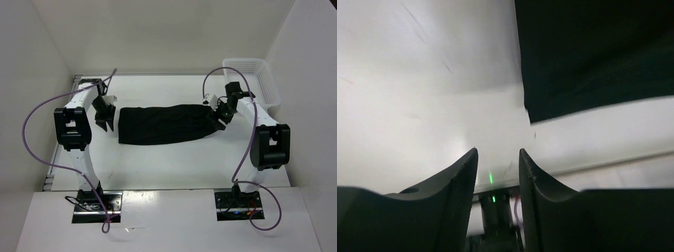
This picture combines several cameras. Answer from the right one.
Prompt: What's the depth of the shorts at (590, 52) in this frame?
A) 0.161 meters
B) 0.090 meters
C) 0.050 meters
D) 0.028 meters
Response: A

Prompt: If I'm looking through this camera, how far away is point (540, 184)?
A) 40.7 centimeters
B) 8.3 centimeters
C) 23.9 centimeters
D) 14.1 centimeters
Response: B

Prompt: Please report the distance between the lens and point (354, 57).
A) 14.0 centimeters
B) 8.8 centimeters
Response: A

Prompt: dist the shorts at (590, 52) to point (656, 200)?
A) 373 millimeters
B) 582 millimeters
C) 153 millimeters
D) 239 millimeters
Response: C

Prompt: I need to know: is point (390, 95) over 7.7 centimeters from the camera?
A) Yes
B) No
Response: A

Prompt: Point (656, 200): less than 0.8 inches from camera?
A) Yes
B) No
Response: B

